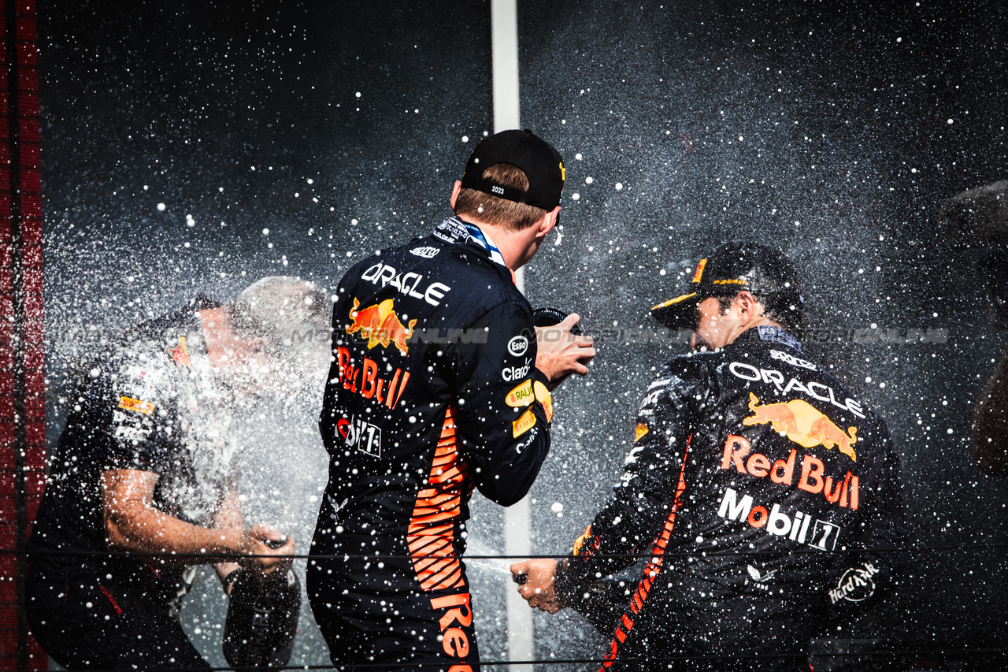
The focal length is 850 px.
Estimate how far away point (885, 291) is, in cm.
234.7
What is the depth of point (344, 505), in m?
1.627
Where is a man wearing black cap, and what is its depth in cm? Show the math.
Pixel: (436, 413)
Endpoints: (368, 663), (513, 130)
Span in pixels = √((513 - 368)² + (663 - 130)²) = 552 px
Physical span ≈ 104.0 cm
Depth = focal length · physical span / span in pixels = 850 · 104.0 / 552 = 160.1 cm
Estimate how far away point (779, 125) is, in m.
2.319
